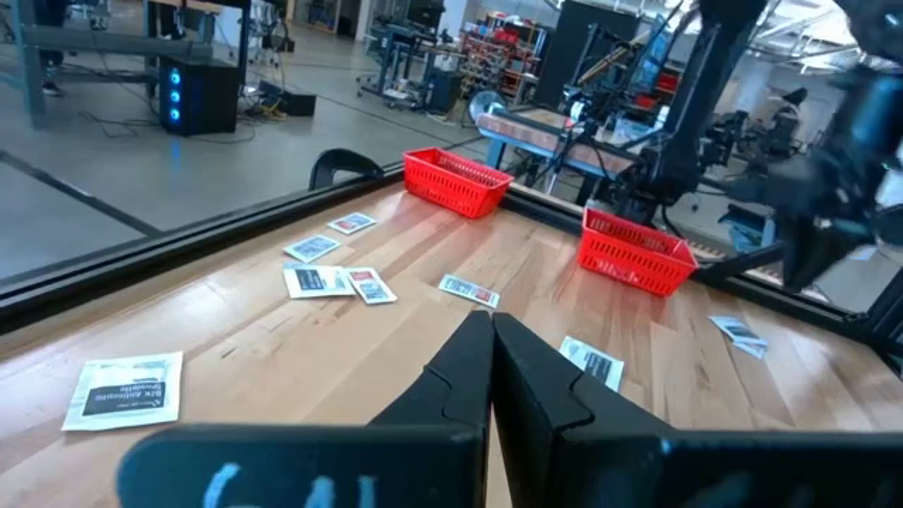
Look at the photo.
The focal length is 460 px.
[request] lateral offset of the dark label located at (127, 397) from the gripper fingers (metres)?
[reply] 0.196 metres to the left
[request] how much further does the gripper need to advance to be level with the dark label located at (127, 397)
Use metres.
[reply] 0.117 metres
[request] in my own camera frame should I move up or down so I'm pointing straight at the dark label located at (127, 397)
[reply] Down
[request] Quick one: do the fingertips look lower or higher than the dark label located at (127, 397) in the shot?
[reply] Higher
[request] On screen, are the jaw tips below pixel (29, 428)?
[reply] No
